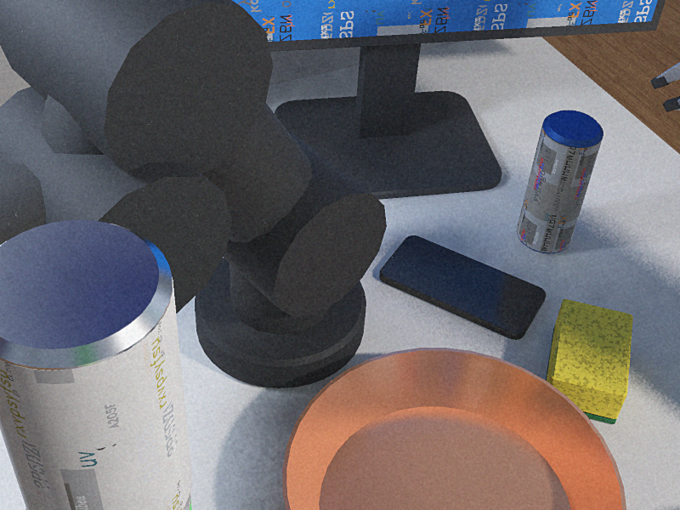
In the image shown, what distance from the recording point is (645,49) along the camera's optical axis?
279.9 centimetres

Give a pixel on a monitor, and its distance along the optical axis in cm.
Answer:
(388,74), 94.7 cm

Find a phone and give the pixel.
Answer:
[463, 286]

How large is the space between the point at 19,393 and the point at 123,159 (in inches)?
9.06

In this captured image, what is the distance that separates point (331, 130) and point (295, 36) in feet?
0.470

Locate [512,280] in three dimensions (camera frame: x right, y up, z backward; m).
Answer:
(0.157, -0.024, -0.856)

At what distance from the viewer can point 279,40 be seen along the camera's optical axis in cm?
88.5

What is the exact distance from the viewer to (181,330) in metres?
0.803

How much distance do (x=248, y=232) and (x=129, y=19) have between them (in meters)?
0.218

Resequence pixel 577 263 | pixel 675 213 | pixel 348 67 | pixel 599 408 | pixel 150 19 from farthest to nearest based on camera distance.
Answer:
pixel 348 67 → pixel 675 213 → pixel 577 263 → pixel 599 408 → pixel 150 19

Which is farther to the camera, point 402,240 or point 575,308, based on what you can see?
point 402,240

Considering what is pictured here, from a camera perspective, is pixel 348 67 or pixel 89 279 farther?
pixel 348 67

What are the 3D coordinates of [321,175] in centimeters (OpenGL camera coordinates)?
(-1.3, 5.7, -67.8)

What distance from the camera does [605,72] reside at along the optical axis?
269.5 cm

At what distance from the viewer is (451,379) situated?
748 mm

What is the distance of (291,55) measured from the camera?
1064mm

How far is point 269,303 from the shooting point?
2.412 ft

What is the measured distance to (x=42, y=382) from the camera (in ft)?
0.935

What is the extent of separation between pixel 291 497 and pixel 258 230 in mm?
186
